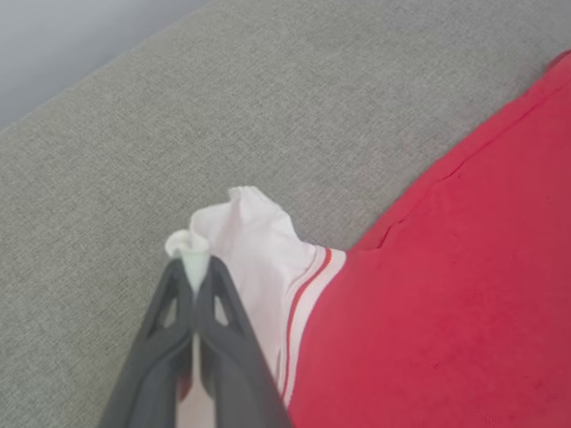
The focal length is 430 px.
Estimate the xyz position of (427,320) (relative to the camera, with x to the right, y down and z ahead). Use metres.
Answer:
(0.076, 0.058, 0.245)

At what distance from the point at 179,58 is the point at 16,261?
182 millimetres

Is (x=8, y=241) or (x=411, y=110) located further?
(x=411, y=110)

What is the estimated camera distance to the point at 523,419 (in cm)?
23.4

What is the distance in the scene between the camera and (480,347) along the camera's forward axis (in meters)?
0.245

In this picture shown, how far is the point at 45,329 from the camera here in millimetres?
204

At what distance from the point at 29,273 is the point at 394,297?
201 mm

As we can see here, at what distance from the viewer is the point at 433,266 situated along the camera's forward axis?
26.0 cm

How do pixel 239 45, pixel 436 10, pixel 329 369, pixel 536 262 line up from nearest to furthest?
pixel 329 369
pixel 536 262
pixel 239 45
pixel 436 10

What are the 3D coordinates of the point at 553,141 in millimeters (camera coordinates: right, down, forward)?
(176, -48, 315)

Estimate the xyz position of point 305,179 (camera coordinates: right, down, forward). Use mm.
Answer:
(12, -21, 271)

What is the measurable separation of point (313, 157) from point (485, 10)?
21.0 cm

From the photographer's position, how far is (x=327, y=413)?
8.36 inches

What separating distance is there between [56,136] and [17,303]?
0.380 ft

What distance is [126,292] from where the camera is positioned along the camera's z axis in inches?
8.62

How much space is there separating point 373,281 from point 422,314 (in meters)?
0.031

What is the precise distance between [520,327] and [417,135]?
0.131 m

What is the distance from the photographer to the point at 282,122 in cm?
28.8

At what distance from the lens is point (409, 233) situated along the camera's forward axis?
0.266 m

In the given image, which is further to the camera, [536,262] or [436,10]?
[436,10]

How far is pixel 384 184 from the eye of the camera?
28.0 cm

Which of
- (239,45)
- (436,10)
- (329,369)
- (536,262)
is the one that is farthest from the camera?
(436,10)
